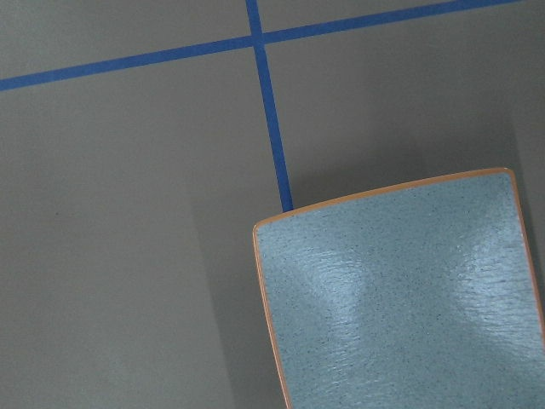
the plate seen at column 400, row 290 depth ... 0.308 meters
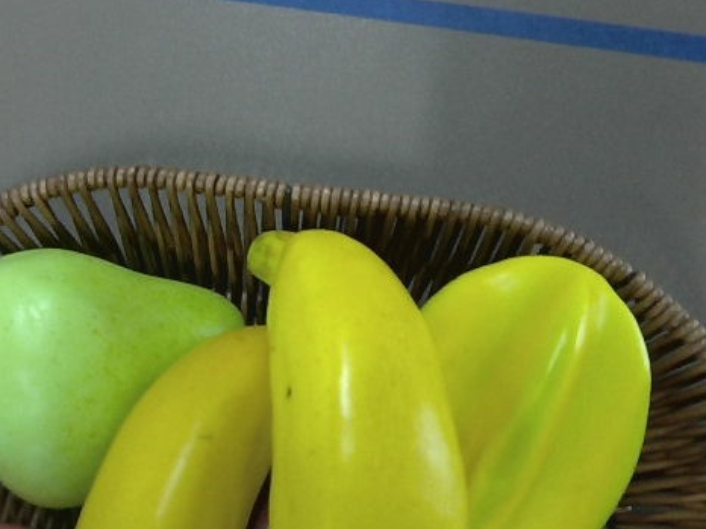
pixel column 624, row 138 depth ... 0.277 meters
